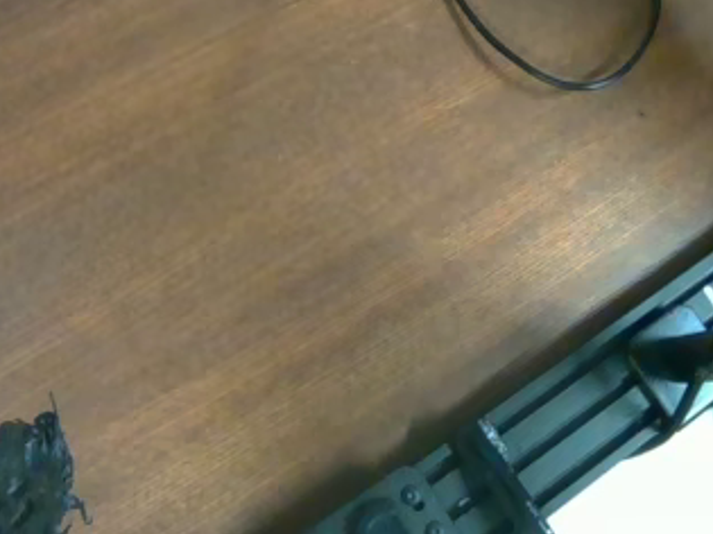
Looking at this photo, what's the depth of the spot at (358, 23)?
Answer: 43.6 cm
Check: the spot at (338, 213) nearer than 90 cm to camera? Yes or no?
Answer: Yes
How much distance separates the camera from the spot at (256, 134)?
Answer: 41.9 cm
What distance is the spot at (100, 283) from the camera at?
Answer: 39.9 cm
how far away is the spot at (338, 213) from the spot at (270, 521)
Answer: 16.4 cm
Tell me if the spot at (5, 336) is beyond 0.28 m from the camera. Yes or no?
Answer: Yes
